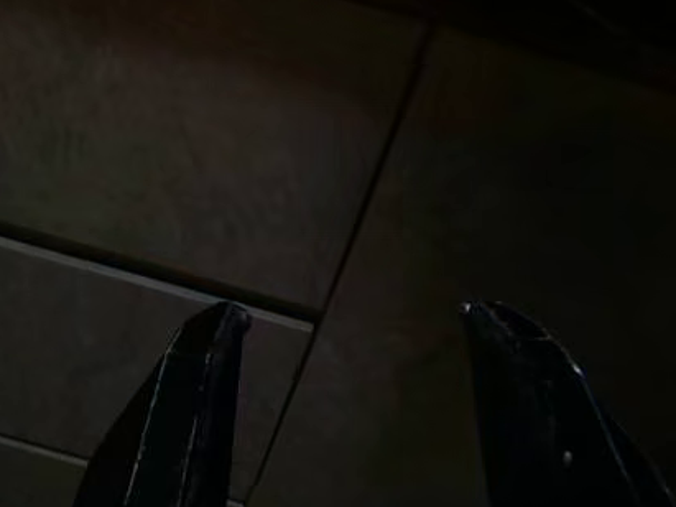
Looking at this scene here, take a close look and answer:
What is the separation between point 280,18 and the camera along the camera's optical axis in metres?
0.27

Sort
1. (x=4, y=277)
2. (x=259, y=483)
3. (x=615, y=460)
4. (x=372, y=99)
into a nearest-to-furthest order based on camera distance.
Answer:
(x=615, y=460) → (x=372, y=99) → (x=4, y=277) → (x=259, y=483)

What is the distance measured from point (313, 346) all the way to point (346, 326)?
0.03 meters

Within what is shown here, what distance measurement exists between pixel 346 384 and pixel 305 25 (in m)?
0.23

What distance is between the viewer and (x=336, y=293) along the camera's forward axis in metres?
0.36

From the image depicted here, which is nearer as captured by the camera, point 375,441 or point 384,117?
point 384,117

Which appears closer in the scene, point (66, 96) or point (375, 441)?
point (66, 96)

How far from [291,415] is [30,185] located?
216 millimetres

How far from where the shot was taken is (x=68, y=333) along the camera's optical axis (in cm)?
40.7

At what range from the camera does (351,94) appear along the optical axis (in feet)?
0.93

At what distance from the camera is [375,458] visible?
0.46 m

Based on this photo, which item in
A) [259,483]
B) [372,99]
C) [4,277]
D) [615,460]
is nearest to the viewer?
[615,460]

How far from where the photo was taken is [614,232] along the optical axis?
1.044ft

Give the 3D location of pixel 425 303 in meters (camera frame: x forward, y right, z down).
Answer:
(0.362, 0.046, 0.026)

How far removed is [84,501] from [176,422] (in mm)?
13

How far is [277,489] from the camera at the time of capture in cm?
50.0

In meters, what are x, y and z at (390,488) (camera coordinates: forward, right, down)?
(0.481, 0.037, 0.166)

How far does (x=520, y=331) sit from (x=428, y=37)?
0.632 ft

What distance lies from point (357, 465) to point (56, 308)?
226 millimetres

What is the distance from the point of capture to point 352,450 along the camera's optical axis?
455mm

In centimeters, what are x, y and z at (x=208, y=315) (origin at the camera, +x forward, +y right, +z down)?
(9.9, -1.9, 0.9)

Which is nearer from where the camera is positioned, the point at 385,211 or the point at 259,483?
the point at 385,211

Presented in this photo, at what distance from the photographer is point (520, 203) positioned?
1.027 feet
